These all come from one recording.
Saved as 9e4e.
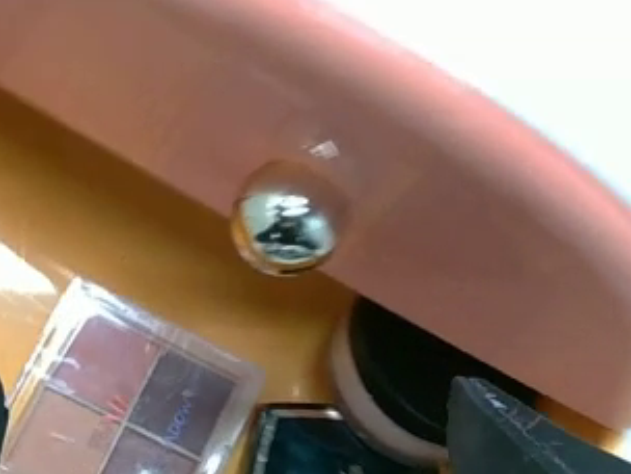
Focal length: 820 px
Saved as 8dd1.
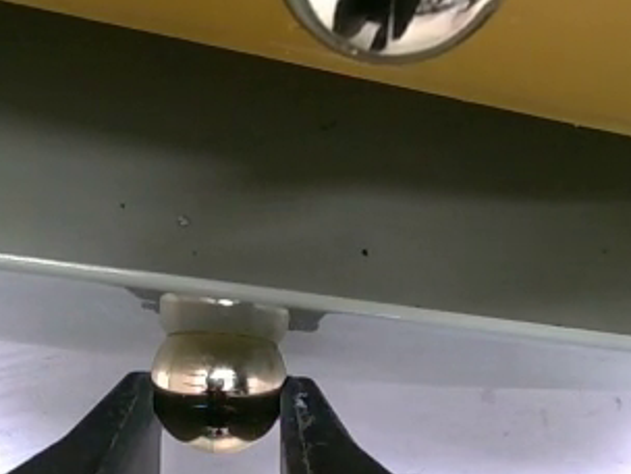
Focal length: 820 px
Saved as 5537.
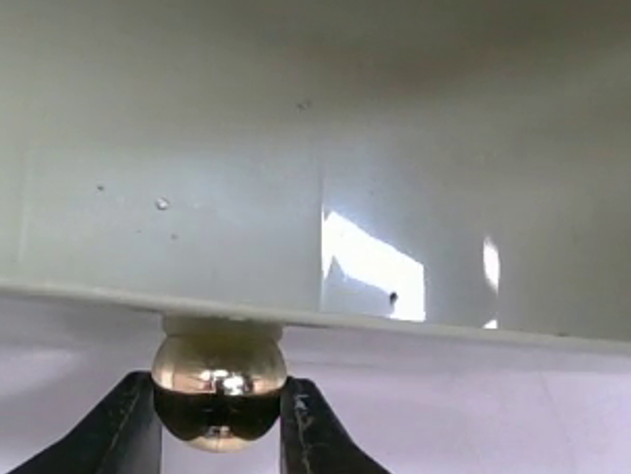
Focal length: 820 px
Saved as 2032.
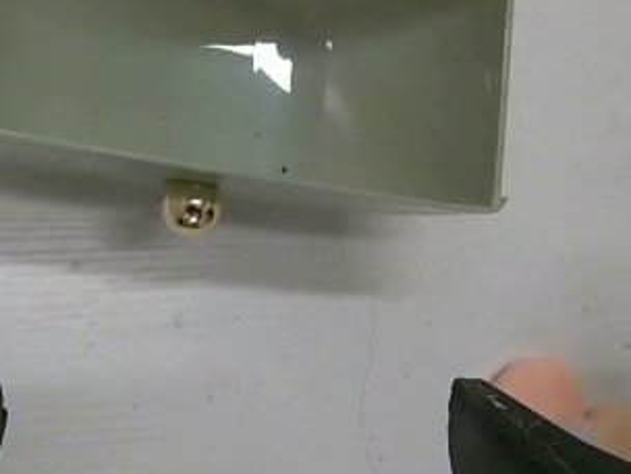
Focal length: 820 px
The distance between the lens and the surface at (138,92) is 339 millimeters.
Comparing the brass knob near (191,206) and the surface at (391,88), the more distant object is the surface at (391,88).
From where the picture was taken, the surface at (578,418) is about 417 millimeters away.
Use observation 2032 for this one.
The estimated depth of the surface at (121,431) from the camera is 322 millimeters.
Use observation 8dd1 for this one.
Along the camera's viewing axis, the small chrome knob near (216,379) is 130 millimeters out.
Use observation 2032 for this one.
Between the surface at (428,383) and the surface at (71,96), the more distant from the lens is the surface at (428,383).
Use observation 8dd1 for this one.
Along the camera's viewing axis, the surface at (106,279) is 120 millimeters out.
